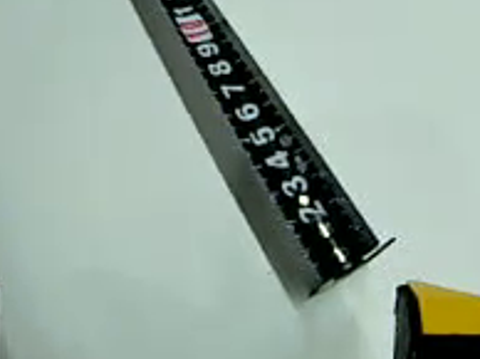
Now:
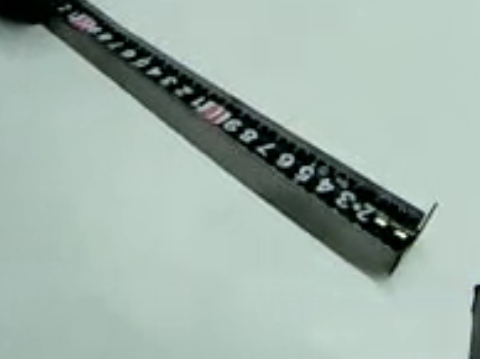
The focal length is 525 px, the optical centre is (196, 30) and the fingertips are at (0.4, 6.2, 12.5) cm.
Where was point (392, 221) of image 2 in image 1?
[337, 236]
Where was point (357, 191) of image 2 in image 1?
[312, 182]
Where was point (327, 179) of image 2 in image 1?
[285, 153]
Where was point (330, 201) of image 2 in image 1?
[274, 183]
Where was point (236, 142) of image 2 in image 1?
[201, 72]
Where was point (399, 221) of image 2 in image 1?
[344, 240]
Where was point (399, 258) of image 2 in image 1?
[325, 284]
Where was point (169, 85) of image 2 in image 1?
out of view
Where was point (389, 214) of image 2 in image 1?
[338, 226]
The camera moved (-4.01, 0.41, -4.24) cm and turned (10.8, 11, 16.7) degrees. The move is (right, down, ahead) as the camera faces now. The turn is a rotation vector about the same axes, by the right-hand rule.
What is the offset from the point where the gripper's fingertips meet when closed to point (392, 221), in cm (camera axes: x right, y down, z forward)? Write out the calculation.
Match in image 1: (337, 236)
Lens distortion: too large to triangulate
Depth: about 18.0 cm
Right of the camera: about 7.5 cm
Down from the camera: about 7.3 cm
From the fingertips = (right, down, depth) - fingertips = (7.5, 7.3, 18.0) - (0.4, 6.2, 12.5) = (7.1, 1.1, 5.5) cm
Between the fingers? no
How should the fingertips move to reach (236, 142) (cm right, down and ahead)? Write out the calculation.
Match in image 1: (201, 72)
Lens distortion: small
Without the rotation = (201, 72) rotated by (-10.8, -11, -16.7) degrees = (126, 186)
Parallax in x = 126 - 236 = -110 px
Pixels from centre = 126 - 196 = -70 px
Depth = (focal length * move right - pixels from centre * move ahead) / parallax = (525 * (-4.01) - (-70) * (-4.24)) / (-110) = (-2105.25 - 296.8) / (-110) = -2402.05 / (-110) = 21.8 cm
Right of the camera = (x - centre x) * depth / focal length = (236 - 196) * 21.8 / 525 = 1.7 cm
Down from the camera = (y - centre y) * depth / focal length = (142 - 30) * 21.8 / 525 = 4.7 cm
From the fingertips = (right, down, depth) - fingertips = (1.7, 4.7, 21.8) - (0.4, 6.2, 12.5) = (1.3, -1.5, 9.3) cm
Between the fingers? no
